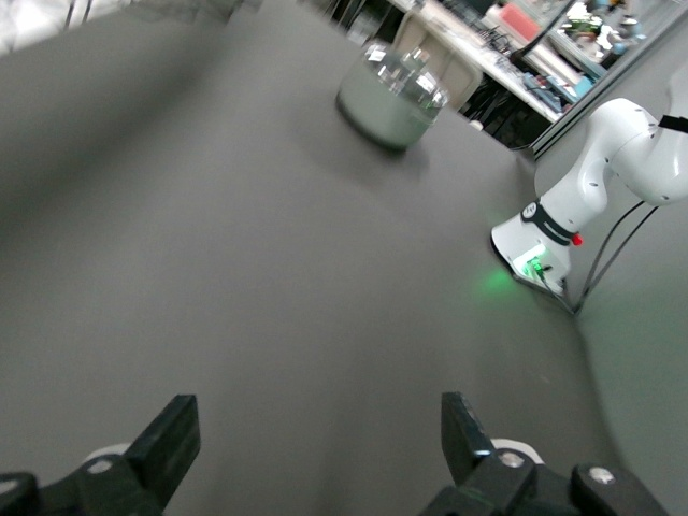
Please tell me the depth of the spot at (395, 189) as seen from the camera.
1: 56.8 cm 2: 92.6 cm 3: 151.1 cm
2: 92.6 cm
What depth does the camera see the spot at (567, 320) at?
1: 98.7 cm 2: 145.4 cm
1: 98.7 cm
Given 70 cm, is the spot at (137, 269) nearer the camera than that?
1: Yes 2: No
1: Yes
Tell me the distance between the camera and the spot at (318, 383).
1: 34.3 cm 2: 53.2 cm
2: 53.2 cm
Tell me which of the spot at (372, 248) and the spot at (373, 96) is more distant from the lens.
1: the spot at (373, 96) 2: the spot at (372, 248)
1: the spot at (373, 96)
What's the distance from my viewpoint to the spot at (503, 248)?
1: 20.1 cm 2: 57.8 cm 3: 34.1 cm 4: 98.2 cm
4: 98.2 cm
